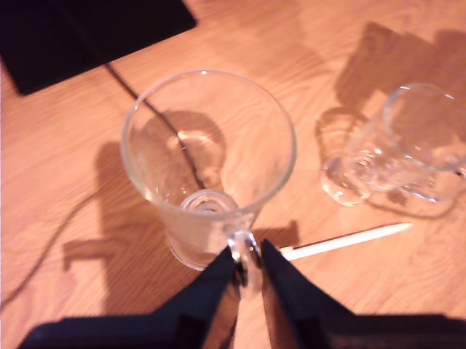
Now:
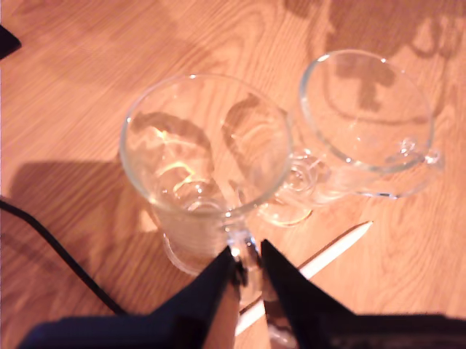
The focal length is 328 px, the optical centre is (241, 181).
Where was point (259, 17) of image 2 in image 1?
[370, 43]
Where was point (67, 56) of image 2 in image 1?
[224, 40]
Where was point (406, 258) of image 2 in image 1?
[432, 260]
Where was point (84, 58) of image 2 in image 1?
[235, 45]
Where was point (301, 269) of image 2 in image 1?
[345, 236]
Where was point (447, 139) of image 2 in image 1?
out of view
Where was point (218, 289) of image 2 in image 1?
on the gripper
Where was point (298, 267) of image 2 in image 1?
[343, 235]
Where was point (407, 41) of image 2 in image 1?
out of view
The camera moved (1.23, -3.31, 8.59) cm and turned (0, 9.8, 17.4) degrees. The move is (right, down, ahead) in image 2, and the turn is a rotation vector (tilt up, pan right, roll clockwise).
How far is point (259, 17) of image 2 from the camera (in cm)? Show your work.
Match in image 1: (370, 43)
Lens distortion: small
Corrected for the turn = (370, 43) rotated by (0, -9.8, -17.4) degrees = (265, 26)
Shift in y = 26 - 17 = 9 px, too small to triangulate
Depth ≈ 30.8 cm
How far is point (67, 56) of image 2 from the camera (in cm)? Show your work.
Match in image 1: (224, 40)
Lens distortion: small
Corrected for the turn = (224, 40) rotated by (0, -9.8, -17.4) degrees = (124, 56)
Shift in x = 124 - 67 = 57 px
Pixels from centre = 124 - 241 = -117 px
Depth = (focal length × move right - pixels from centre × move ahead) / shift = (328 × 1.23 - (-117) × 8.59) / 57 = (403.44 - (-1005.03)) / 57 = 1408.47 / 57 = 24.7 cm
